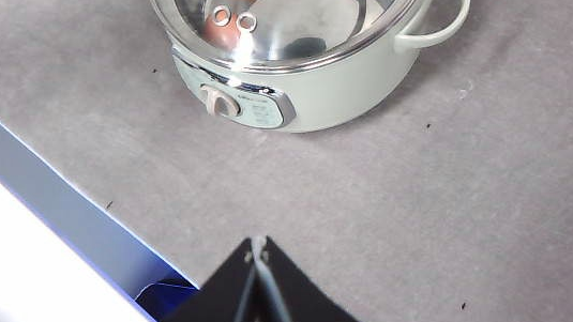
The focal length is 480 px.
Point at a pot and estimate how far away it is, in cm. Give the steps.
Location: (335, 98)
Endpoints: (159, 17), (466, 17)
Span in pixels = 466 - 159 = 307 px
Actual span: about 24.4 cm
Distance from the camera = focal length * actual span / span in pixels = 480 * 24.4 / 307 = 38.1 cm
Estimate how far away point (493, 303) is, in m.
0.407
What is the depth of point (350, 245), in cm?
44.3
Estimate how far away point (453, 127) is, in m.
0.463
